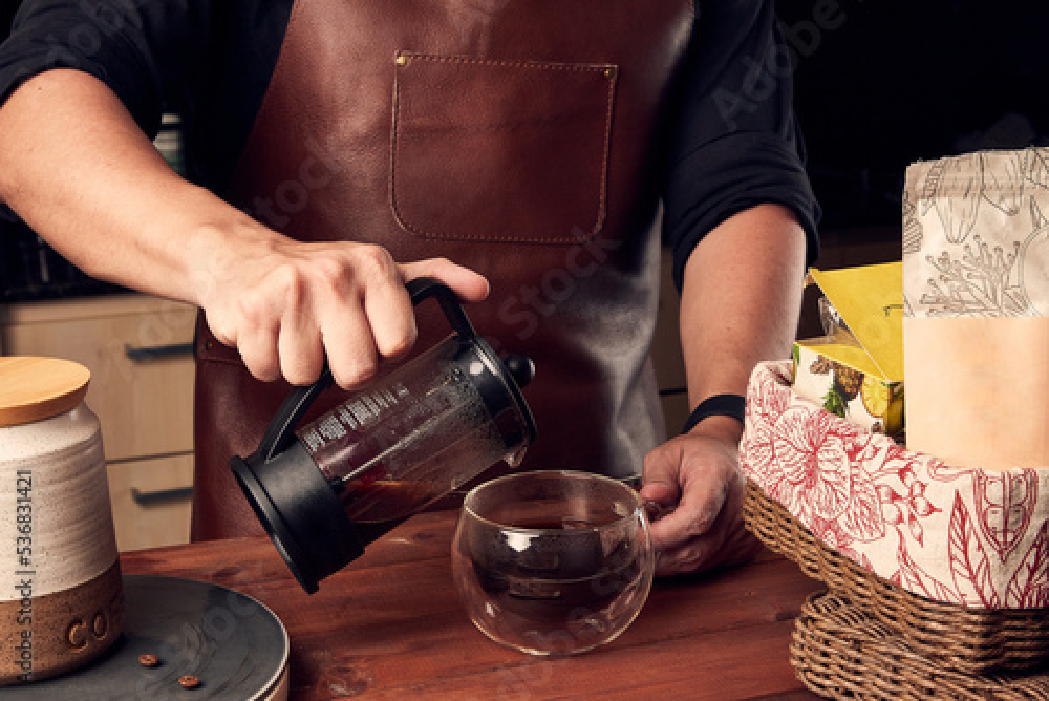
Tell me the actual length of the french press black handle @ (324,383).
0.13 m.
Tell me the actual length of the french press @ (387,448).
0.17 m.
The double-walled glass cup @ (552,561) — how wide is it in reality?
0.11 m.
